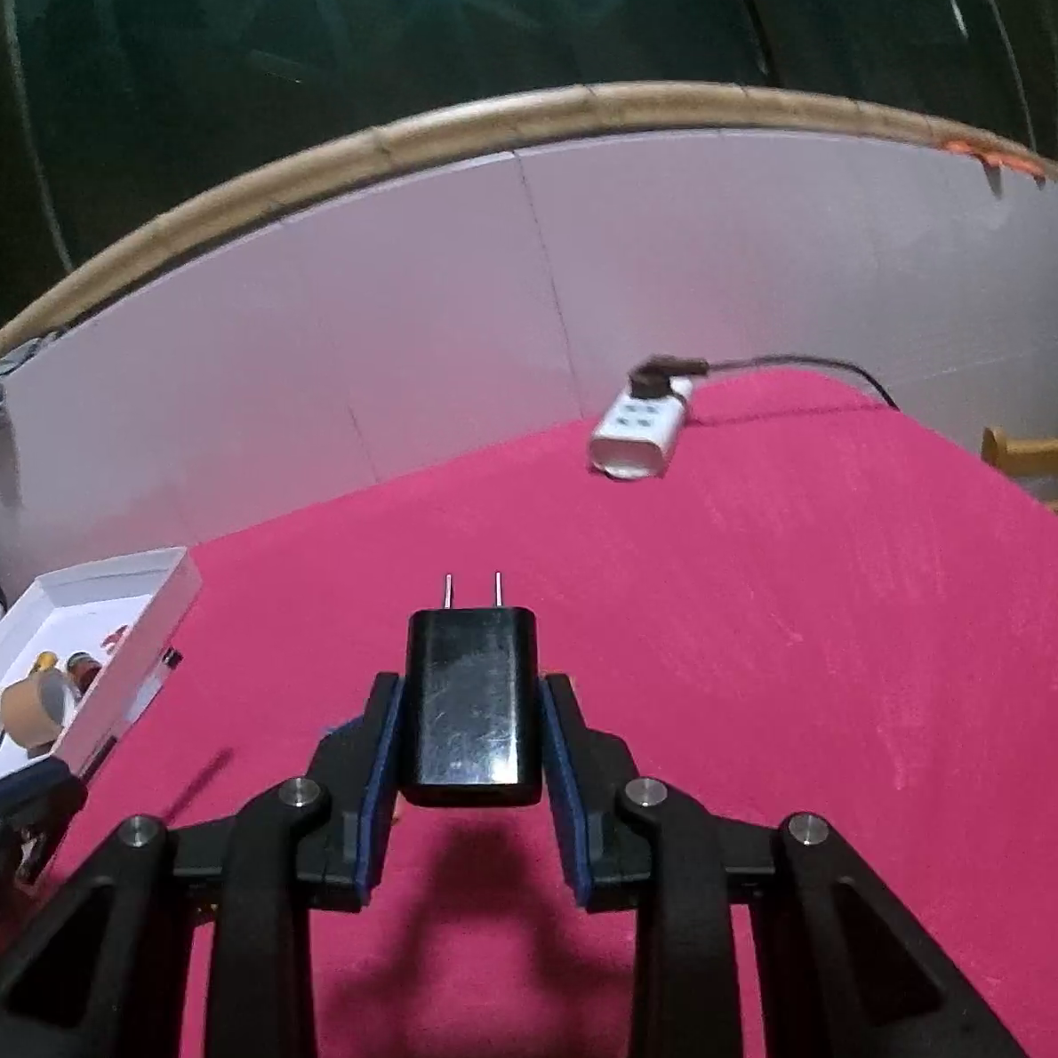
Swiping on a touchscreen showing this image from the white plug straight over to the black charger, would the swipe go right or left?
left
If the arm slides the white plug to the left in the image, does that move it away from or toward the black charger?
toward
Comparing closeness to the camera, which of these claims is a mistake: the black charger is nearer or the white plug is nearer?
the white plug is nearer
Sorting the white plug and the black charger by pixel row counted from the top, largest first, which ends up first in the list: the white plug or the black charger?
the black charger
